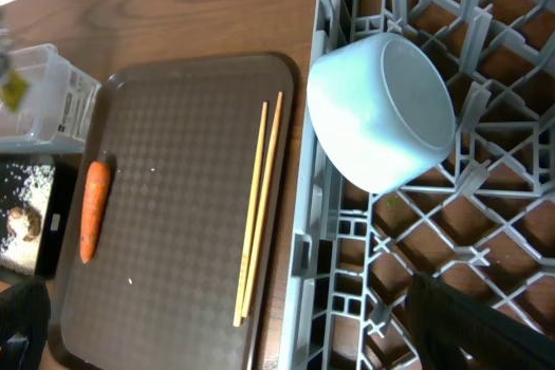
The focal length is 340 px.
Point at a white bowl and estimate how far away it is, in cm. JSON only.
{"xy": [378, 99], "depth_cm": 20.9}
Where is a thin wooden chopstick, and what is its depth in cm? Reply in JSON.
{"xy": [263, 112], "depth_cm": 38.2}
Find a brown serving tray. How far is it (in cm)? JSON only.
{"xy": [144, 302], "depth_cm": 40.8}
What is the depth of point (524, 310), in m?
0.25
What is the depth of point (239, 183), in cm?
38.2
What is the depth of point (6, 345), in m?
0.07
